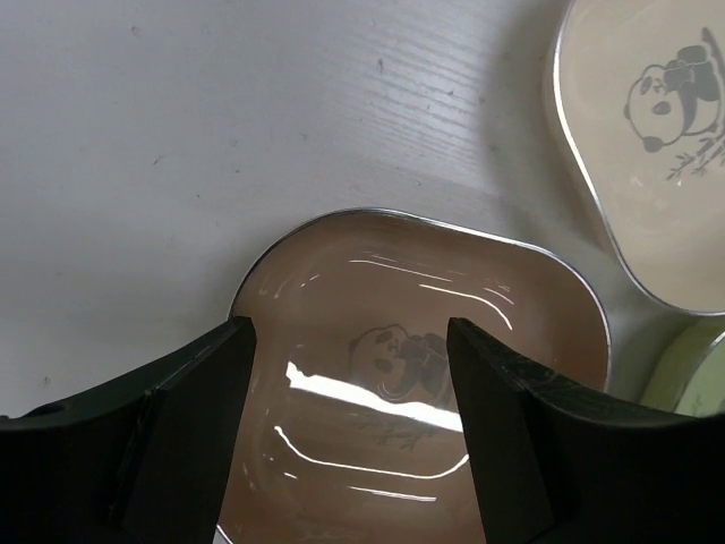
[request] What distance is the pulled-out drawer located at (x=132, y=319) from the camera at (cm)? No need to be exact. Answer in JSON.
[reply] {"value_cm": null}
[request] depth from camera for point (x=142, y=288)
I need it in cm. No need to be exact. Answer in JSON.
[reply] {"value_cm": 17}
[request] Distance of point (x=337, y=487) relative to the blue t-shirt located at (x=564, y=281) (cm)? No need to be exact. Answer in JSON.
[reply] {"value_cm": null}
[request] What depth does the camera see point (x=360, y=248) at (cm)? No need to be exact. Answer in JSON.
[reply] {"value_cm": 17}
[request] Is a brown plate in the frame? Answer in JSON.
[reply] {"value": true}
